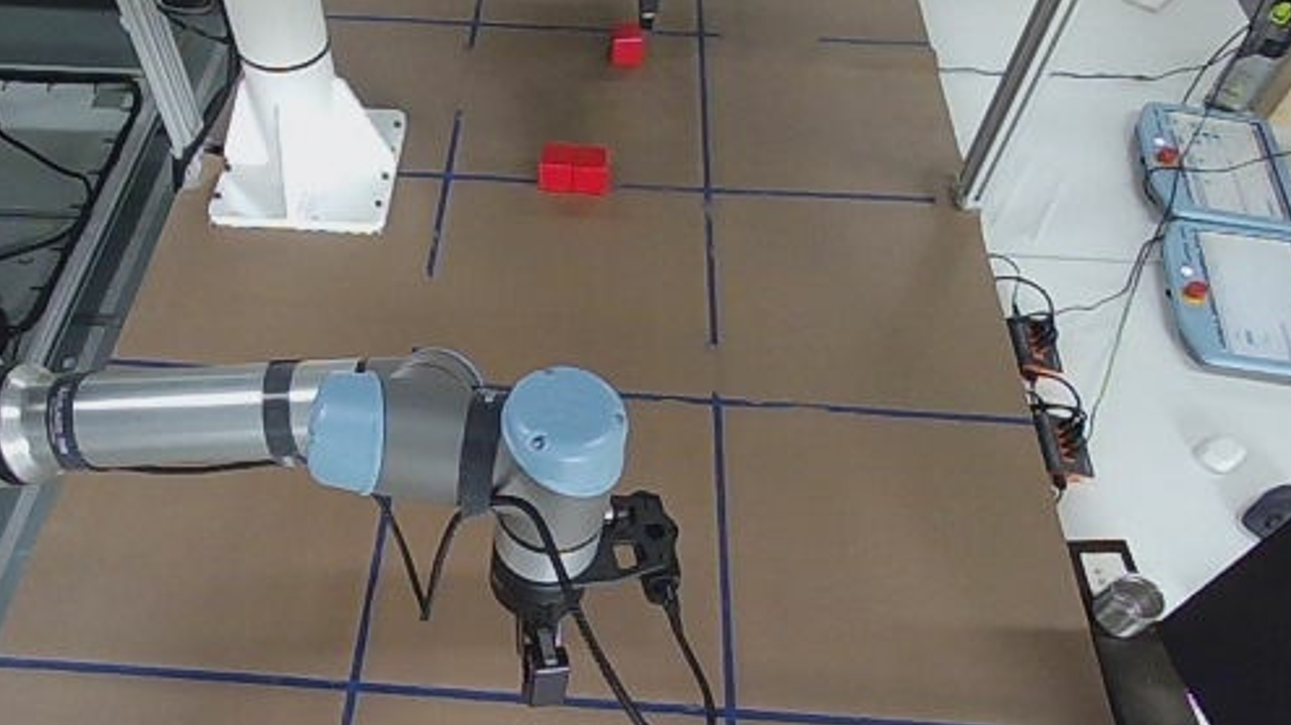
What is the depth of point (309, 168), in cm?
141.2
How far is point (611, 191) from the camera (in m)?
1.45
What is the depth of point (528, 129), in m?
1.55
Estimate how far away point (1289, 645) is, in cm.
84.3
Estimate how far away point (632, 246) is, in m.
1.40
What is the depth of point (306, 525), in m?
1.13
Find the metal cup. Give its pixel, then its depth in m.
(1125, 606), 1.086 m
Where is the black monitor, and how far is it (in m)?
(1279, 645), 0.855 m
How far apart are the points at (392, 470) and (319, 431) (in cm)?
5.0
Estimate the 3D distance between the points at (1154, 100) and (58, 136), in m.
2.60
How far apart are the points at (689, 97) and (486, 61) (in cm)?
35.4
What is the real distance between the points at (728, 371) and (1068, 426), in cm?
46.5
